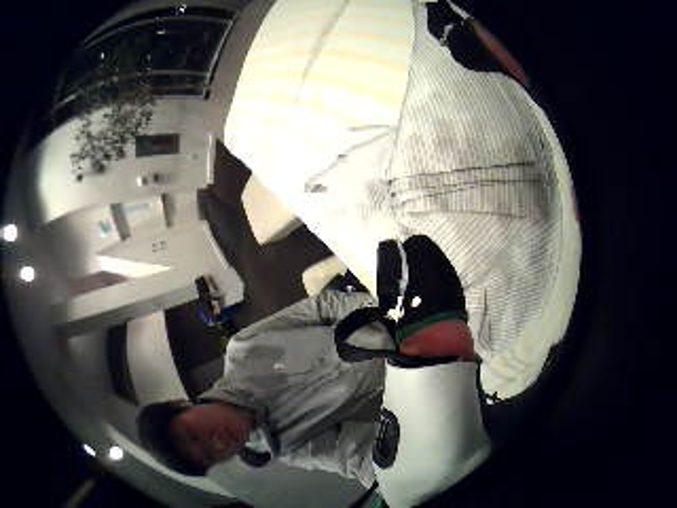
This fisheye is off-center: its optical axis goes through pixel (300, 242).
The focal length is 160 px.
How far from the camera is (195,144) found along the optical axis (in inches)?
83.08

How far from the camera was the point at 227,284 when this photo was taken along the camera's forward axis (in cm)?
239.0

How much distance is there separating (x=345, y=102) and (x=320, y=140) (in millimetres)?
86

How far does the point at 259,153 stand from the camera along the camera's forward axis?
1.382 feet

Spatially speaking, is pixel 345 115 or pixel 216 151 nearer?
pixel 345 115

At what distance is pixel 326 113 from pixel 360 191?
0.613 ft

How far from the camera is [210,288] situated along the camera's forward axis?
221.5cm

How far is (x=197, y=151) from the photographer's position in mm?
2206

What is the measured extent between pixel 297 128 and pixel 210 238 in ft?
10.967

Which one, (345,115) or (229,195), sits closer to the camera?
(345,115)

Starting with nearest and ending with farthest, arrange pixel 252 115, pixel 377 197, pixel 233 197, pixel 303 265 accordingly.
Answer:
1. pixel 377 197
2. pixel 252 115
3. pixel 303 265
4. pixel 233 197

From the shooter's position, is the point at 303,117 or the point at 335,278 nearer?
the point at 303,117

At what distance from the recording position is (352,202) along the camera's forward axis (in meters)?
0.212

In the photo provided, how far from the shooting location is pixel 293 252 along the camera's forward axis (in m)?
1.460

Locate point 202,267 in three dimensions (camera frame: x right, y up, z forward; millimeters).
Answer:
(-1789, -449, 2676)

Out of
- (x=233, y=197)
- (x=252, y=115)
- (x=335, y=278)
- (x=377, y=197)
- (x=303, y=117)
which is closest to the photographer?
(x=377, y=197)

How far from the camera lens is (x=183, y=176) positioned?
91.88 inches

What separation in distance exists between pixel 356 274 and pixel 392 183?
0.179 metres

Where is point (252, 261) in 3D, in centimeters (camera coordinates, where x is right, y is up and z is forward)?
(-61.8, -23.7, 206.8)

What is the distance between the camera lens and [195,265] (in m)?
2.655

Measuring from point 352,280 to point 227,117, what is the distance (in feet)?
2.702

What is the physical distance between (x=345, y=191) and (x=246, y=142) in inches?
16.68

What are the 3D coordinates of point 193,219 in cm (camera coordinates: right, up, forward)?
(-233.0, 52.7, 314.8)
